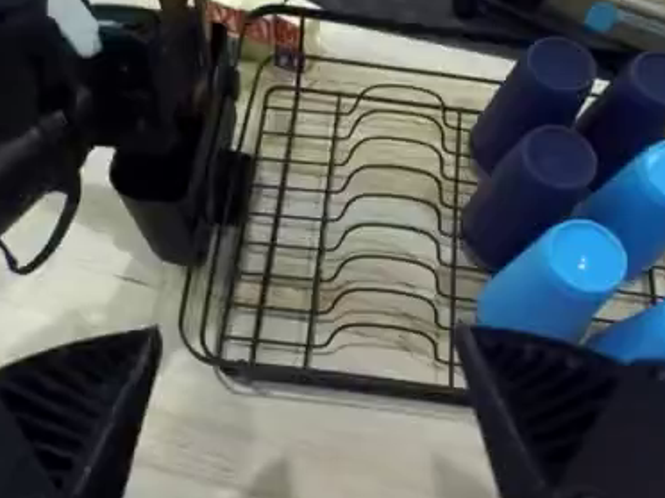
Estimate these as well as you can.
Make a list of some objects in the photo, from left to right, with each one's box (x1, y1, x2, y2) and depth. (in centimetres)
black utensil holder: [109, 27, 240, 268]; 51.0 cm
dark blue cup: [461, 125, 597, 271]; 43.1 cm
dark blue cup: [470, 36, 595, 180]; 46.4 cm
light blue cup: [477, 220, 627, 343]; 41.2 cm

